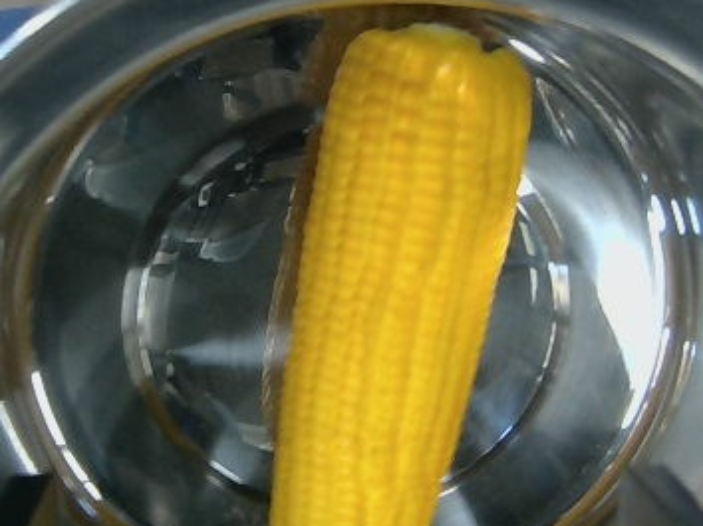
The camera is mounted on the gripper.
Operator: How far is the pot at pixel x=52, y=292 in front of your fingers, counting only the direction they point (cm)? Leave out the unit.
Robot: 9.3
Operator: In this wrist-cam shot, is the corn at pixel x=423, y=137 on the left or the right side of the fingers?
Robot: right
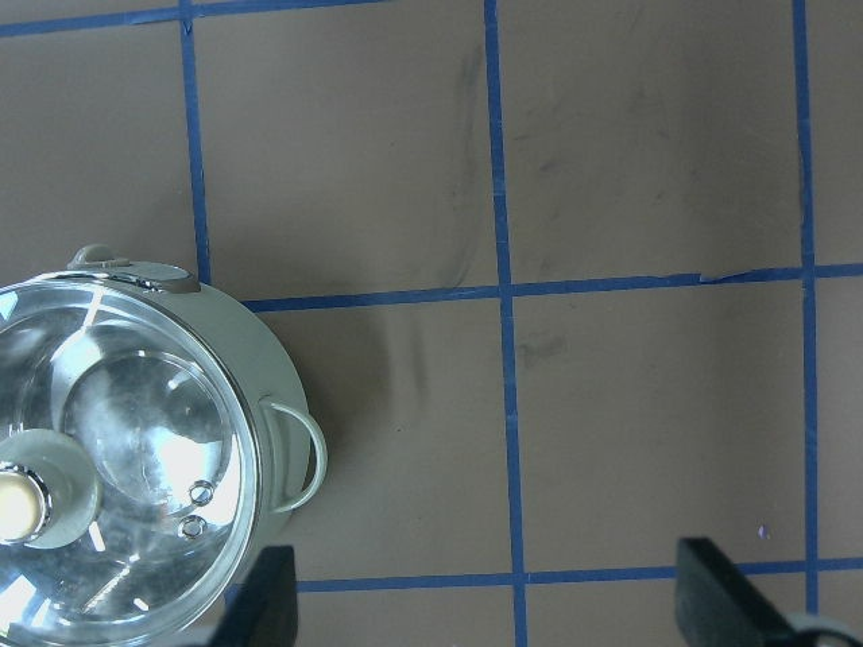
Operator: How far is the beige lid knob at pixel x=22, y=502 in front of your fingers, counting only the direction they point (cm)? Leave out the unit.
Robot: 15.8
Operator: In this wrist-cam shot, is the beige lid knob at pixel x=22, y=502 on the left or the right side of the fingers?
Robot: left
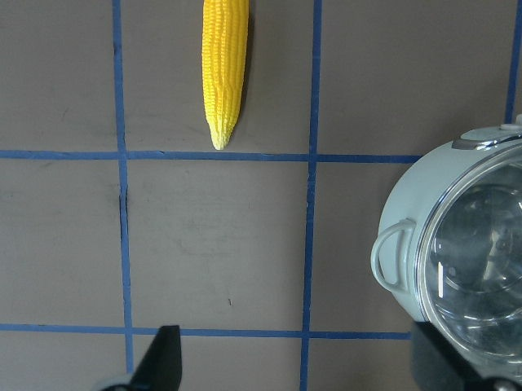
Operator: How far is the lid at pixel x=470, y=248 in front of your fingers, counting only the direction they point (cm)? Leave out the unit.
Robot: 27.4
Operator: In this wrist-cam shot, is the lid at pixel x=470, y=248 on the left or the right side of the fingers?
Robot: right
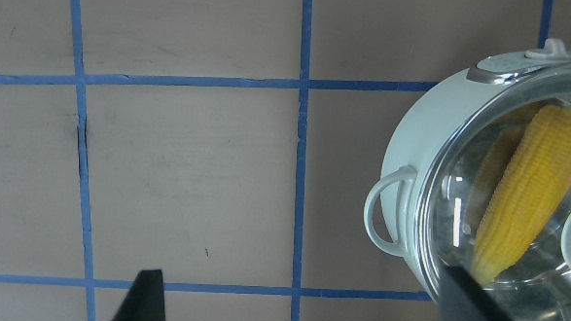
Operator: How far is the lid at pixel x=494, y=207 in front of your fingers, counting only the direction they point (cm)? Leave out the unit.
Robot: 24.5
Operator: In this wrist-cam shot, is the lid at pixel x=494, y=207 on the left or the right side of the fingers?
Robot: right
